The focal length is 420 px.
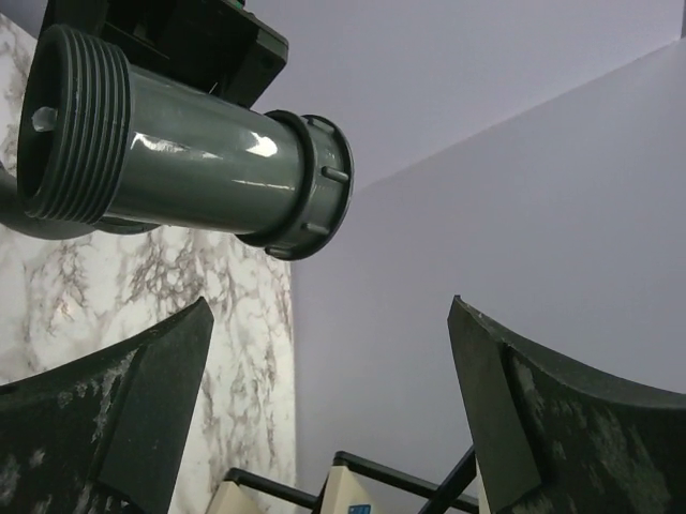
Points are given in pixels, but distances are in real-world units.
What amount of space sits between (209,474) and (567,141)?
903 millimetres

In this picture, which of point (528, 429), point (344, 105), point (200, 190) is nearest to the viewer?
point (528, 429)

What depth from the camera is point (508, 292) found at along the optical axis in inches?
31.05

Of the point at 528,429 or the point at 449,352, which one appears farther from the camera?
the point at 449,352

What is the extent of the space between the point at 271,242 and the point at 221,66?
0.447 feet

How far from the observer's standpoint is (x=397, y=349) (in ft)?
2.80

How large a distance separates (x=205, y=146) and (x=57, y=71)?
48 mm

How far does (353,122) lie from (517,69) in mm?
342

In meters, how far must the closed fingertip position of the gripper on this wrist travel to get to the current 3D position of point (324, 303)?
0.85

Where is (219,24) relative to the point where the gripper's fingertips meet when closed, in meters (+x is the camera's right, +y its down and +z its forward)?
(-0.063, -0.148, 0.078)

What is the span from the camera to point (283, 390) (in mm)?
891

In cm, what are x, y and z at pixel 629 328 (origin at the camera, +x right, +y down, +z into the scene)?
(45.6, 11.1, 66.9)

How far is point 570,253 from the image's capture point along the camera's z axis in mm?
760

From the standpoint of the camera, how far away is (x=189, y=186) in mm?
139

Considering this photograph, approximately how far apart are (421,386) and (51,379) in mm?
775

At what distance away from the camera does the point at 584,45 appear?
2.622ft

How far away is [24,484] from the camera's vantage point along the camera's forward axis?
0.06 metres

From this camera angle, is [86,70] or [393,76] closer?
[86,70]

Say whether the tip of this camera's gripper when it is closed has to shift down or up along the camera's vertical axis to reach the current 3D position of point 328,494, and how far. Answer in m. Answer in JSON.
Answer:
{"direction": "down", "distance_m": 0.288}

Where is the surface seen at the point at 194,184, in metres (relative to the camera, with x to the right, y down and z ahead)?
(-0.050, -0.025, 0.140)

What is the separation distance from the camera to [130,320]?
626mm

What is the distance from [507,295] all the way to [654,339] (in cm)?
23.3

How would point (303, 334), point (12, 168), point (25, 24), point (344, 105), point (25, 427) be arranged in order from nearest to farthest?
point (25, 427) → point (12, 168) → point (25, 24) → point (344, 105) → point (303, 334)

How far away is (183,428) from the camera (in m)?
0.12

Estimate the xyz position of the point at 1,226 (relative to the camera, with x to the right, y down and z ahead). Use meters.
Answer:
(-0.425, -0.041, 0.514)

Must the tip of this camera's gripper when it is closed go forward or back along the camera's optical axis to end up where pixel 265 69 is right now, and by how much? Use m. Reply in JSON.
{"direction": "forward", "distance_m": 0.089}
